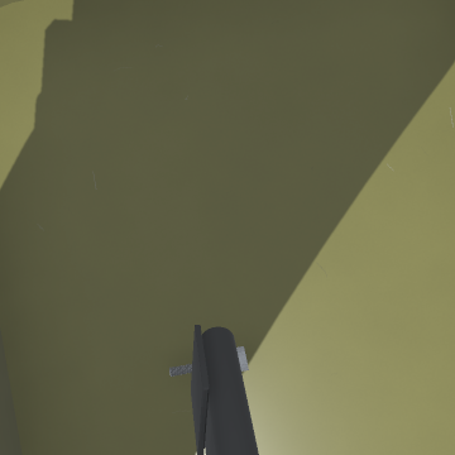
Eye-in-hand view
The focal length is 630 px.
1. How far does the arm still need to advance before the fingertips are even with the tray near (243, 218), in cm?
10.3 centimeters
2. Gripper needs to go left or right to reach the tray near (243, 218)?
Right
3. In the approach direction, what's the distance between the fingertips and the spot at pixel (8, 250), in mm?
106 millimeters
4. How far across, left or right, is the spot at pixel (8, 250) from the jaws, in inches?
1.4 inches left
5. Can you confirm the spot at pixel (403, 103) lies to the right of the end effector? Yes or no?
Yes
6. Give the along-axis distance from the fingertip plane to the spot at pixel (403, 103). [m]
0.119 meters
